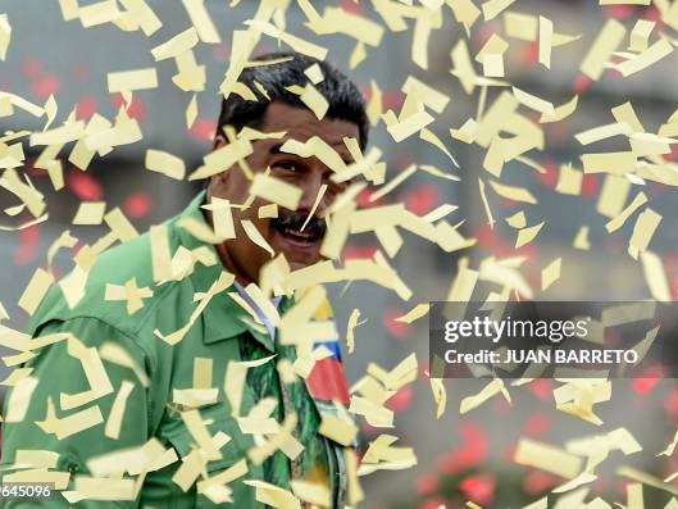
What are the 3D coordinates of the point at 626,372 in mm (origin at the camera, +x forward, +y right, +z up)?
(10914, 1114, -457)

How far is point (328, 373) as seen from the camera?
489 centimetres

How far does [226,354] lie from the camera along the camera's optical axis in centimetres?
427

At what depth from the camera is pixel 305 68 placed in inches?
175

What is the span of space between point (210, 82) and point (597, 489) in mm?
2453

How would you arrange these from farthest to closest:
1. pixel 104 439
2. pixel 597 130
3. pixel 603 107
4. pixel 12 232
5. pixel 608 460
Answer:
pixel 603 107
pixel 608 460
pixel 12 232
pixel 597 130
pixel 104 439

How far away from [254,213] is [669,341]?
8920mm

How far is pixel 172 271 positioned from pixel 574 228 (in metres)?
9.69

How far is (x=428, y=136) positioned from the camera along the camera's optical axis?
445 centimetres

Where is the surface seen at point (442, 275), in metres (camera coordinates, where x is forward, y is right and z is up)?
(13.05, 0.48, -0.10)

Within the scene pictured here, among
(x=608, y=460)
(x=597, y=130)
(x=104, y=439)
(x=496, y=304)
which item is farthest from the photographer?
(x=608, y=460)

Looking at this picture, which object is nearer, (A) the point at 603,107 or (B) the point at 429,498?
(B) the point at 429,498

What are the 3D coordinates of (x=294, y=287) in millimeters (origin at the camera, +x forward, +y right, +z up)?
(4329, -69, -51)

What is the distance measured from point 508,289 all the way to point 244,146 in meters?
0.48

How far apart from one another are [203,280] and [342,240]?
30cm

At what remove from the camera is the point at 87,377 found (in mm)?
3962

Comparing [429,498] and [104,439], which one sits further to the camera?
[429,498]

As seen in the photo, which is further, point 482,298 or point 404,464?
point 482,298

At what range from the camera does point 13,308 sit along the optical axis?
1020 cm

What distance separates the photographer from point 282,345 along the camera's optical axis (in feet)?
14.7

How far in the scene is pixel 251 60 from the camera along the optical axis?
4.56m

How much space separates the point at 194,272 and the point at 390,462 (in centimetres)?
50

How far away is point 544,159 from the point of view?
51.0 ft
